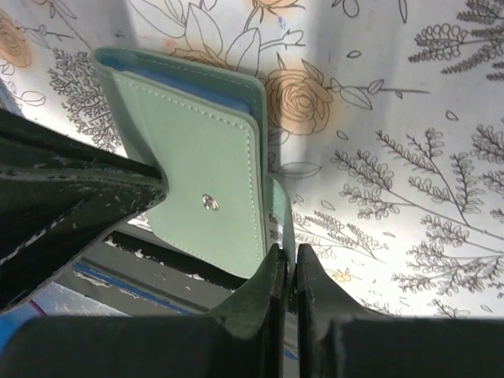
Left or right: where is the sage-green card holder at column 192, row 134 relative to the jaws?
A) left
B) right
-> A
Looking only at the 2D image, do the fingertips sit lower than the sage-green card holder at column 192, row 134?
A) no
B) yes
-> B
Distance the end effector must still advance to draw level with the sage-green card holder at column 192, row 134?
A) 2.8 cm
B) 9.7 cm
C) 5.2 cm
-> A
